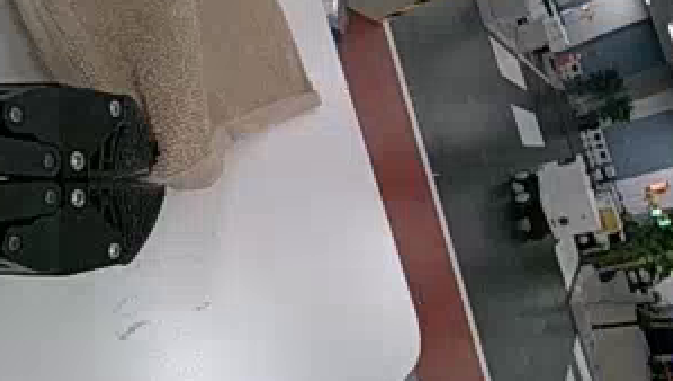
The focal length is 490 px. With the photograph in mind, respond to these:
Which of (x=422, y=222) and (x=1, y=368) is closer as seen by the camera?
(x=1, y=368)

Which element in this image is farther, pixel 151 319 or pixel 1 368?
pixel 151 319

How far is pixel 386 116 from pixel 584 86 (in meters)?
11.88

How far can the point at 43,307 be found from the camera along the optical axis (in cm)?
21.2

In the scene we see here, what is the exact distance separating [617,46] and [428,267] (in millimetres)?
12116

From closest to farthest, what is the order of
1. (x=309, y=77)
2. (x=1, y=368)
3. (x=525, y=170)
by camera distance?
(x=1, y=368)
(x=309, y=77)
(x=525, y=170)

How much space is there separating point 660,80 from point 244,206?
14.49 metres

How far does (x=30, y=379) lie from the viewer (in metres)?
0.20

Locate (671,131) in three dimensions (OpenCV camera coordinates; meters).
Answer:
(8.450, -1.482, 12.359)

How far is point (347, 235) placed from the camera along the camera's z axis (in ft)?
1.45

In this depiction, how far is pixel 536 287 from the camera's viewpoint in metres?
4.74

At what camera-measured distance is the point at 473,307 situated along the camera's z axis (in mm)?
3085

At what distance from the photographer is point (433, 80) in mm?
3686

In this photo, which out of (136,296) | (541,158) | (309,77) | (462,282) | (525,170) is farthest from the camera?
(541,158)

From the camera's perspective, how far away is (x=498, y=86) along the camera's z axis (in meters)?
5.86

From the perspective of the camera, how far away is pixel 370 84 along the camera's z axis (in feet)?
8.61

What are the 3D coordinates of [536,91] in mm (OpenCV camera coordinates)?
(3624, -1801, 8860)

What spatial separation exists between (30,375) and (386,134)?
2489mm

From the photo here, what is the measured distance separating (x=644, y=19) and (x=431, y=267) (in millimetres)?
12151

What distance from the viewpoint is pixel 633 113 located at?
12.49 metres

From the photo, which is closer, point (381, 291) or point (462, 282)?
point (381, 291)

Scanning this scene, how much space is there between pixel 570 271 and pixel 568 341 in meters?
1.54

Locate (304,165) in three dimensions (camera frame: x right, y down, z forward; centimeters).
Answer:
(-2.7, -2.1, 41.6)
